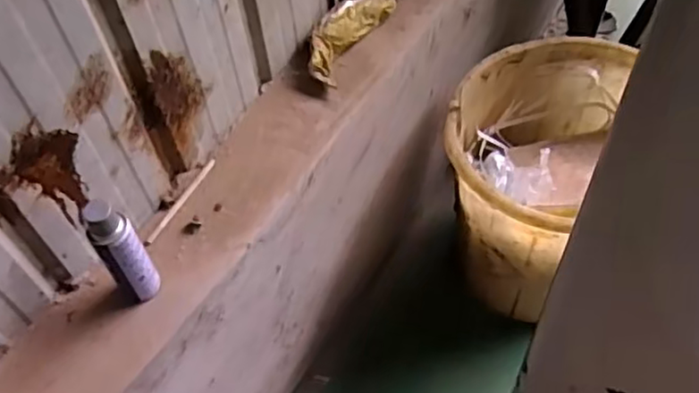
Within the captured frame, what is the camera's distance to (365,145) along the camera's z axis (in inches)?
45.18

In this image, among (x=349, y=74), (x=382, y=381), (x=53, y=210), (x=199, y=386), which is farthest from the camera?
(x=382, y=381)

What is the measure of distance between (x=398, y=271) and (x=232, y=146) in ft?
2.06

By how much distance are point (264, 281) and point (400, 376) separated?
0.58m

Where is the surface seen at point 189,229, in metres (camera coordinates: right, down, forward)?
(-0.231, 0.047, 0.948)

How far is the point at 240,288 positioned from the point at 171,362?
14.7 centimetres

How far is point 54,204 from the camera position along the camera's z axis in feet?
2.58

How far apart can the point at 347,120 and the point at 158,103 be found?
314mm

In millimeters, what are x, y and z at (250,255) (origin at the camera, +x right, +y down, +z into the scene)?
(-143, 85, 951)

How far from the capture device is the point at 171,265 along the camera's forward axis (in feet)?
3.01

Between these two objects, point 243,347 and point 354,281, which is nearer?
point 243,347

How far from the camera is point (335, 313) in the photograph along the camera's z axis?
1.54m

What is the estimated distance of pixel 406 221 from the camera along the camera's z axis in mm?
1507

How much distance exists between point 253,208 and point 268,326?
28.3cm

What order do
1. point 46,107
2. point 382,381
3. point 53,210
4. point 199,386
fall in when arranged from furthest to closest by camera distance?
point 382,381 → point 199,386 → point 53,210 → point 46,107

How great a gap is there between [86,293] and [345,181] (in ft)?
1.52

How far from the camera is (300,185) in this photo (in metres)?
0.99

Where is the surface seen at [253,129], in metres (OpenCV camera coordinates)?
(-0.152, -0.107, 1.039)

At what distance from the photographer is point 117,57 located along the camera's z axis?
2.538 ft

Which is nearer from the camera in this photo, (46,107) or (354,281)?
(46,107)

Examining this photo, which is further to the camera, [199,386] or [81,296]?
[199,386]

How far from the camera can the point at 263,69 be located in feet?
3.51

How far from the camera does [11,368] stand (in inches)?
32.66
